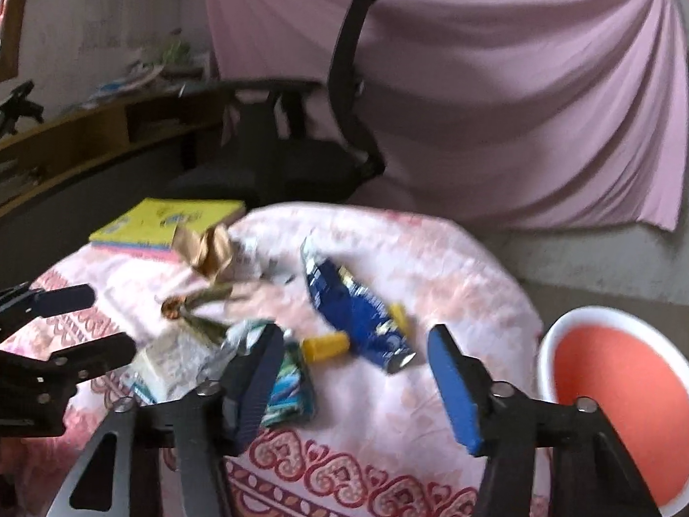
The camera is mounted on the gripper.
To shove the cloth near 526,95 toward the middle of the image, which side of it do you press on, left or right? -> right
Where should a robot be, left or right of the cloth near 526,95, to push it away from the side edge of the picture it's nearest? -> right
